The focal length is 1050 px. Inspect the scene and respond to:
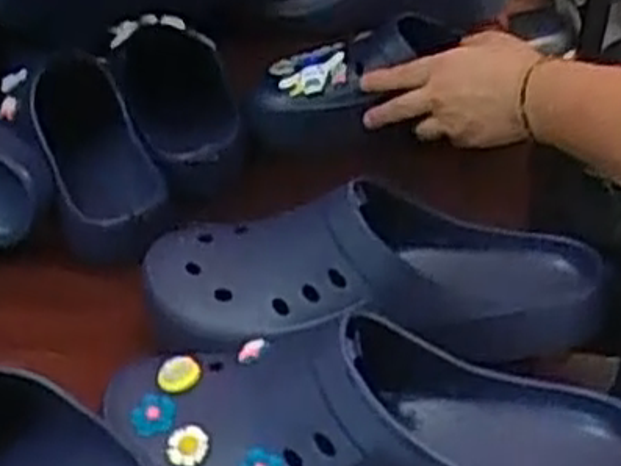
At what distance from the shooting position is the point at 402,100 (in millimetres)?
838

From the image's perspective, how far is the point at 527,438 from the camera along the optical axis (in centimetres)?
60.4

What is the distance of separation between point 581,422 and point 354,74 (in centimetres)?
37.7

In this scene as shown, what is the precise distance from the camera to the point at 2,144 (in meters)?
0.799

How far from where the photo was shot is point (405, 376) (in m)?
0.609

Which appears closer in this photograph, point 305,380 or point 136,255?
point 305,380

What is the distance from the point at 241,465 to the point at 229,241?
0.192 meters

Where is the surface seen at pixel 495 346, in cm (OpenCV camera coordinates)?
(11.7, 7.2, 67.0)

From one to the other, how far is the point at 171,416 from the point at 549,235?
11.32 inches

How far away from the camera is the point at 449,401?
2.004 ft

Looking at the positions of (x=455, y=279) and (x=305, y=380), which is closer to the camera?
(x=305, y=380)

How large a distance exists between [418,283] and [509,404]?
0.104 m

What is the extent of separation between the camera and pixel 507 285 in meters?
0.695

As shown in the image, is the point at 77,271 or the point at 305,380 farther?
the point at 77,271

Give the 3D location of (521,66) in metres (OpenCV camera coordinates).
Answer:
(0.149, -0.118, 0.752)

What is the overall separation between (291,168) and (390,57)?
0.119 m

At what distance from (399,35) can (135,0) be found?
0.738ft

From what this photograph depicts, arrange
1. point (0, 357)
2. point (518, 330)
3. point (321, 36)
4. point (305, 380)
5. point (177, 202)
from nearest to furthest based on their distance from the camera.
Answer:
point (305, 380)
point (518, 330)
point (0, 357)
point (177, 202)
point (321, 36)

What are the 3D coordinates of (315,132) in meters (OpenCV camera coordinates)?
(0.004, -0.084, 0.873)

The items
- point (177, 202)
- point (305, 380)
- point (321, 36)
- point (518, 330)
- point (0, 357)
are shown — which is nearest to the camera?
point (305, 380)

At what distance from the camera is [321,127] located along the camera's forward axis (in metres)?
0.873

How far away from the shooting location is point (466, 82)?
0.770 m

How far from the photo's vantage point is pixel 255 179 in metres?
0.851
